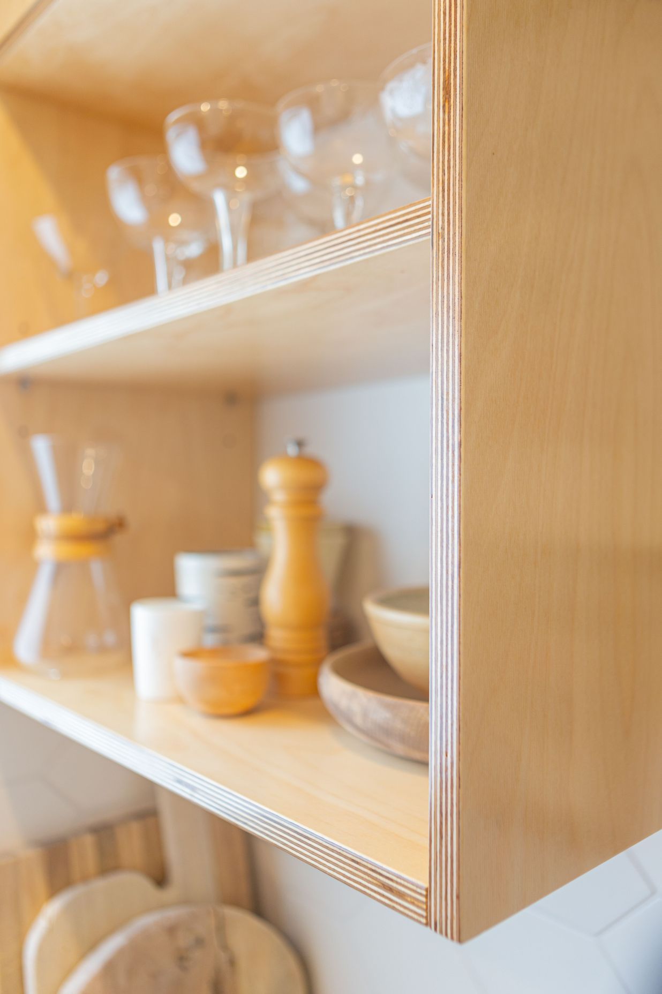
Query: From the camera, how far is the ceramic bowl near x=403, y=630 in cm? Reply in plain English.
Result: Depth: 92 centimetres.
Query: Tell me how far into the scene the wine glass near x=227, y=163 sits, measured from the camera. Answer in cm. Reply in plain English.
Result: I'd estimate 98 centimetres.
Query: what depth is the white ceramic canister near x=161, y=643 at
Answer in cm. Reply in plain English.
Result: Approximately 106 centimetres.
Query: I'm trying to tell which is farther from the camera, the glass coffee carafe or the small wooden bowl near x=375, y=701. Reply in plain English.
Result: The more distant is the glass coffee carafe.
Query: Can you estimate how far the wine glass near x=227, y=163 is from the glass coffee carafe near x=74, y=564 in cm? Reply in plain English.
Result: approx 42 centimetres
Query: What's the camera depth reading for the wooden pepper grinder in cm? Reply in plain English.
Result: That's 110 centimetres.
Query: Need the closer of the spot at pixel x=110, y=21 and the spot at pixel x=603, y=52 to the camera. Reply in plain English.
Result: It's the spot at pixel x=603, y=52.
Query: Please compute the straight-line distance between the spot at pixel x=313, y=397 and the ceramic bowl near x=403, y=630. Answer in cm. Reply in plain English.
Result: Somewhere around 45 centimetres.
